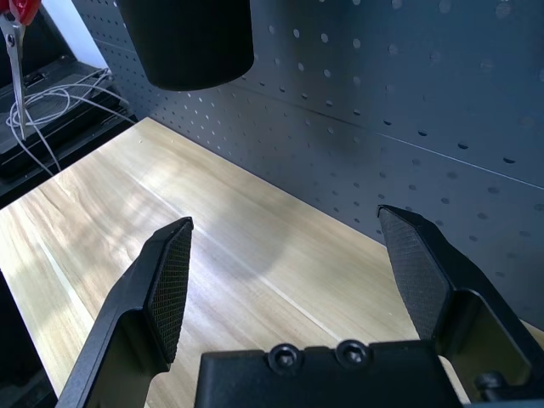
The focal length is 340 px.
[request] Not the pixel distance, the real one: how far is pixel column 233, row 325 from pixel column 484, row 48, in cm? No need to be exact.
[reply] 26 centimeters
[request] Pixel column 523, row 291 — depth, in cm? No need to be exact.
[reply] 25 centimeters
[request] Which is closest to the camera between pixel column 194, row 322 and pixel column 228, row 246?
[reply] Pixel column 194, row 322
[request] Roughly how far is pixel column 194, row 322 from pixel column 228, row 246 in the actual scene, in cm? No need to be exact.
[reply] 9 centimeters
